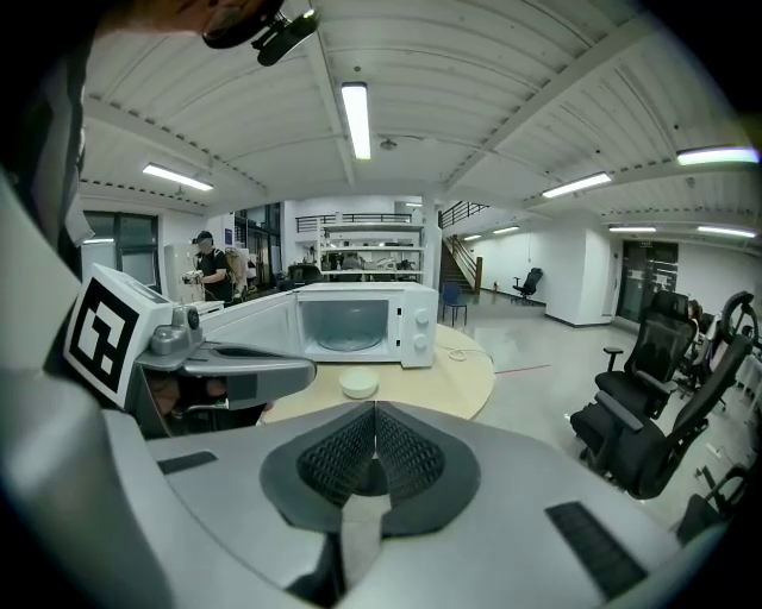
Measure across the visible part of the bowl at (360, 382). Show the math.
Real size ≈ 9.6 cm
Edge pixels: (339, 383), (378, 383)
Size in pixels = 378 − 339 = 39 px
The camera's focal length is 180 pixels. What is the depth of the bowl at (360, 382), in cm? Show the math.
Depth = focal length × real size ÷ size in pixels = 180 × 9.6 ÷ 39 = 44.3 cm
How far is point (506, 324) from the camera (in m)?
3.427
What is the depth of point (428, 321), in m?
0.510
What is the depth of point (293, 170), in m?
2.492
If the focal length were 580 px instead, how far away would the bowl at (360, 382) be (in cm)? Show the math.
Depth = focal length × real size ÷ size in pixels = 580 × 9.6 ÷ 39 = 142.8 cm
